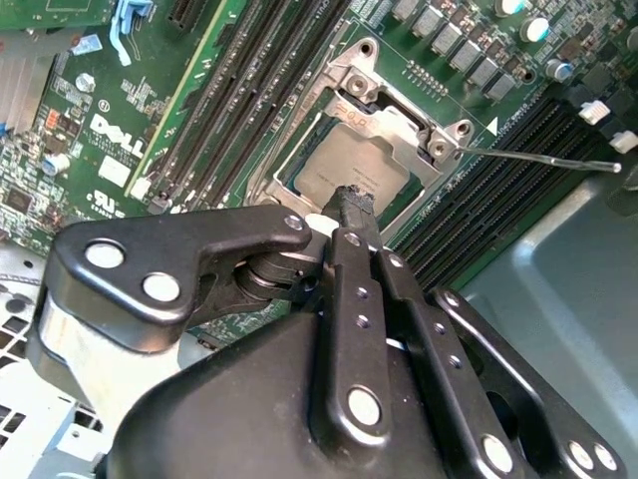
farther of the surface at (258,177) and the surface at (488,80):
the surface at (258,177)
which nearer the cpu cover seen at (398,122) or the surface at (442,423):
the surface at (442,423)
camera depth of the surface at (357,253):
11 cm
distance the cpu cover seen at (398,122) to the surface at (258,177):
7 cm
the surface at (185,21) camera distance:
15 cm
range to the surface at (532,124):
17 cm
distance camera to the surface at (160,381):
6 cm
